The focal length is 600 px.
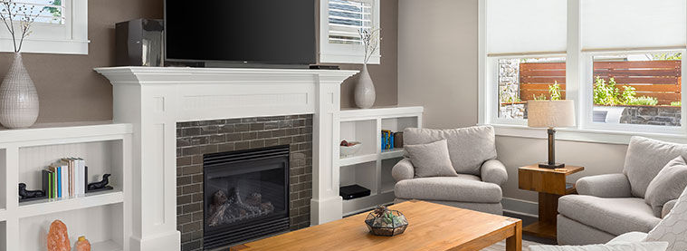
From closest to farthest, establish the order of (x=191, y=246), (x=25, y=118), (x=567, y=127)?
(x=25, y=118), (x=191, y=246), (x=567, y=127)

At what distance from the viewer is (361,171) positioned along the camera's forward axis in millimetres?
5982

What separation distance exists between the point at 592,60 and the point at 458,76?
134 cm

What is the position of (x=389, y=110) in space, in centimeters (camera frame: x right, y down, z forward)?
(46, -15, 590)

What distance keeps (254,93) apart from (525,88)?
2.64 m

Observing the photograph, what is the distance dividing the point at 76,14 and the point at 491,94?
3725 millimetres

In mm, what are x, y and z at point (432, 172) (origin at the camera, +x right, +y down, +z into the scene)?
(787, 417, 5264)

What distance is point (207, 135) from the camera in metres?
4.33

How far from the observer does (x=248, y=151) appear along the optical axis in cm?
464

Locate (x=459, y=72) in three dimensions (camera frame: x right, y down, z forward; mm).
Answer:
(1170, -539, 6000)

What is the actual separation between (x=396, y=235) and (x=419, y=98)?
10.8 feet

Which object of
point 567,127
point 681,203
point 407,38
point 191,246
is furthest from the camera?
point 407,38

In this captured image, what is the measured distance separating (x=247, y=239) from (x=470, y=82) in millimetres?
2700

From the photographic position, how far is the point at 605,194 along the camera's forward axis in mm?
4303

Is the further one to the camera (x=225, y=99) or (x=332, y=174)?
(x=332, y=174)

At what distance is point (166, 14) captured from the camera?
4056 mm

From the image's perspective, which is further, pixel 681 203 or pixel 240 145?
pixel 240 145

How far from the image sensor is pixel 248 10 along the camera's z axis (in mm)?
4558

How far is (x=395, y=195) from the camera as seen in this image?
16.9 ft

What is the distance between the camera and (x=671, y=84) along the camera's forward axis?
471cm

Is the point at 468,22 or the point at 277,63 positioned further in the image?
the point at 468,22

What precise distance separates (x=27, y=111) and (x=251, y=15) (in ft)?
5.58

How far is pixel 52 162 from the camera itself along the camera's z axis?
3.91 m
